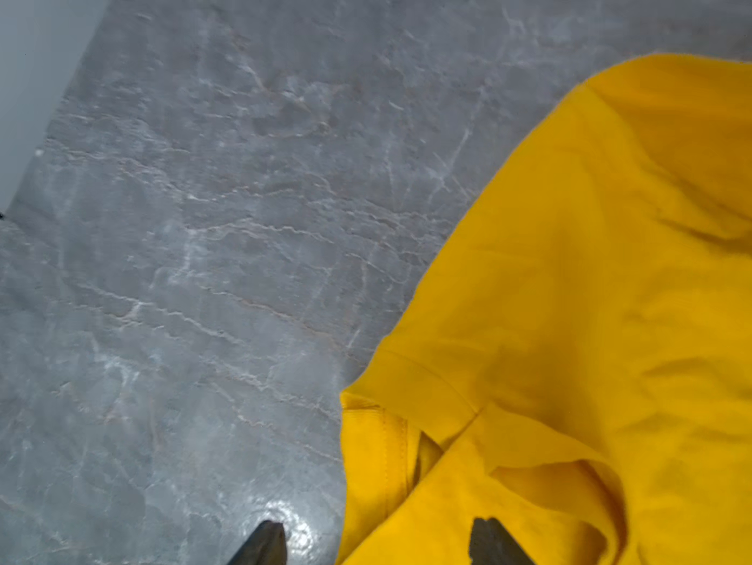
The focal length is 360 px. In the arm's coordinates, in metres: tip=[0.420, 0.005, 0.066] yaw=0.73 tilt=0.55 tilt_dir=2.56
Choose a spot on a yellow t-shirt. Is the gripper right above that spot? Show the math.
Yellow t-shirt: at (631, 380)
Spot straight below the gripper: (400, 464)
Error right in the image ≈ 0.090 m
Error up in the image ≈ 0.033 m
Image right, in the arm's axes = (cos(yaw), sin(yaw)) = (cos(0.73), sin(0.73)) = (0.745, 0.667)
Image up, in the arm's axes = (-sin(yaw), cos(yaw)) = (-0.667, 0.745)
Move = error right × image right + error up × image up = 0.090 × (0.745, 0.667) + 0.033 × (-0.667, 0.745) = (0.045, 0.085) m
Target = tip + move = (0.420, 0.005) + (0.045, 0.085) = (0.465, 0.090) m
Length of the move = √(0.045² + 0.085²) = 0.096 m
Lined up (within 0.02 m)? 0.096 ≥ 0.02, so no
